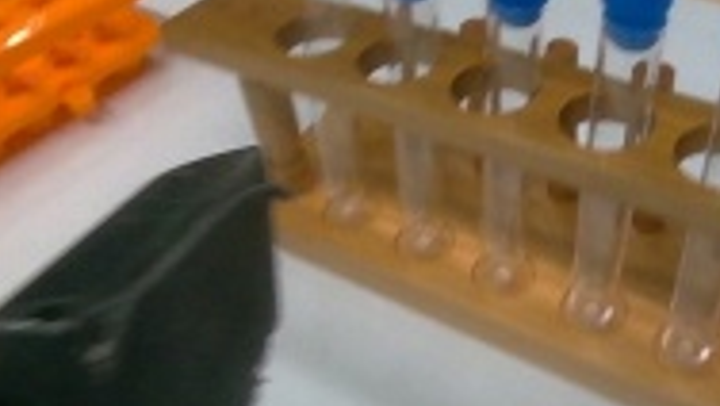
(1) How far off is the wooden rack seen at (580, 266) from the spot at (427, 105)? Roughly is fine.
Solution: ~0.06 metres
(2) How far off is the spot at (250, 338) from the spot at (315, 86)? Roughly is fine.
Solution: ~0.14 metres
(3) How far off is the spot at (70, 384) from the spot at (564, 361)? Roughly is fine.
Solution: ~0.19 metres
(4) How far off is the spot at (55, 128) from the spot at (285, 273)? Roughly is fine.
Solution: ~0.14 metres
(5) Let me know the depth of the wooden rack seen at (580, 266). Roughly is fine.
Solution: ~0.22 metres
